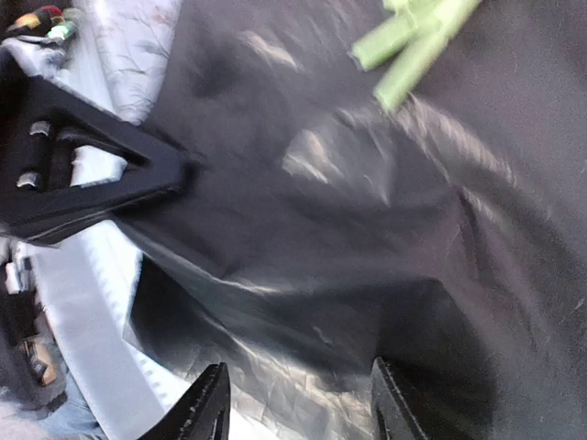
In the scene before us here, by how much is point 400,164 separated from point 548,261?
0.060 metres

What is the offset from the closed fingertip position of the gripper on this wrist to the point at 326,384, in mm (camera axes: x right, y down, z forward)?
(12, 19, 27)

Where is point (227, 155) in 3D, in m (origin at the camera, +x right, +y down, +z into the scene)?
(-0.029, -0.028, 0.133)

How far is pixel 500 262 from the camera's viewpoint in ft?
0.272

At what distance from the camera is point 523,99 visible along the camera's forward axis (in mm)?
74

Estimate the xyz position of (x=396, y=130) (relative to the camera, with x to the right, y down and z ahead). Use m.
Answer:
(0.034, -0.029, 0.098)

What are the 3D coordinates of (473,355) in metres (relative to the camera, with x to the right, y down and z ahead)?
(0.061, 0.046, 0.088)

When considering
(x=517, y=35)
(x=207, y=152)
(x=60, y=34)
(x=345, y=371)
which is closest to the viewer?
(x=517, y=35)

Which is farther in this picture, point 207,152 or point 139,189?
point 207,152

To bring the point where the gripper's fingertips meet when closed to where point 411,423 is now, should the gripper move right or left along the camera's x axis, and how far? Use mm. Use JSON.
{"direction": "right", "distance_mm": 25}

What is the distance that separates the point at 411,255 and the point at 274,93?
0.268 ft

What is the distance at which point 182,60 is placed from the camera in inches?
5.90

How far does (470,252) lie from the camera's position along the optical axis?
88mm

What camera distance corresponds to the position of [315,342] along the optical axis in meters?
0.119

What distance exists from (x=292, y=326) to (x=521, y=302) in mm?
87

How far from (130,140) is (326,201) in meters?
0.082

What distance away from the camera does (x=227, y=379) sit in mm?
93

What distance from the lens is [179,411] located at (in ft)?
0.208

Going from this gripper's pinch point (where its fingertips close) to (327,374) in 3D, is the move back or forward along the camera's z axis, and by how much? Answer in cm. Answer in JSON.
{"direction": "forward", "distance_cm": 2.6}

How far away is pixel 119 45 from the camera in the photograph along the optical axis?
0.190 metres

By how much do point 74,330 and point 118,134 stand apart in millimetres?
399

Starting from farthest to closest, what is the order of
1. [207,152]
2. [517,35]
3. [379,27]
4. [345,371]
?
1. [207,152]
2. [345,371]
3. [379,27]
4. [517,35]

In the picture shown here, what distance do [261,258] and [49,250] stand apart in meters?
0.438

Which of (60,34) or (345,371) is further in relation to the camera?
(60,34)

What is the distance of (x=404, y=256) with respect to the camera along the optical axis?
0.097m

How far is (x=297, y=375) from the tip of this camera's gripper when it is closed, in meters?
0.039

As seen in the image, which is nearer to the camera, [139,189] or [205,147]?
[139,189]
